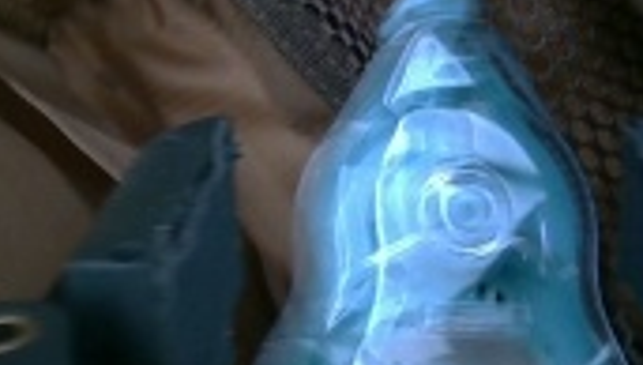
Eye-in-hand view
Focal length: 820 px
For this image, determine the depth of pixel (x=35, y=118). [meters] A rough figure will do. Roughly 0.13 m.
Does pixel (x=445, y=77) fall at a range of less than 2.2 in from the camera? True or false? False.
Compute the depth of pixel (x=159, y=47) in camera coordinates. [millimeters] Looks like 190 mm.
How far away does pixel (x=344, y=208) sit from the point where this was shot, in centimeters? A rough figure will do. The camera is 10 cm from pixel (x=344, y=208).
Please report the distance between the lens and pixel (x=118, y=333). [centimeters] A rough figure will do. Approximately 7 cm.
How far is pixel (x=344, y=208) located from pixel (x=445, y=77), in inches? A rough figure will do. Close to 1 in.
